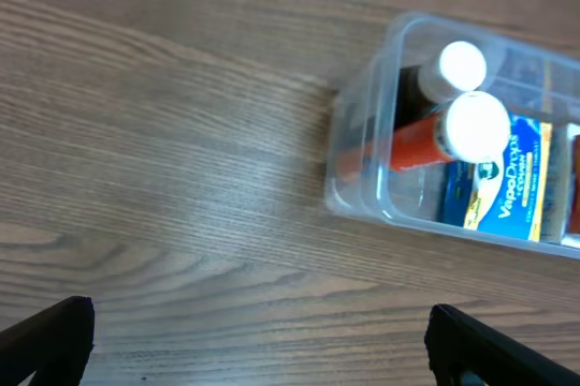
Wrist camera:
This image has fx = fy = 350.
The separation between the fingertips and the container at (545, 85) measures 29.1cm.
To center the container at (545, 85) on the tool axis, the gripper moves 21.2cm to the right and 3.2cm up.
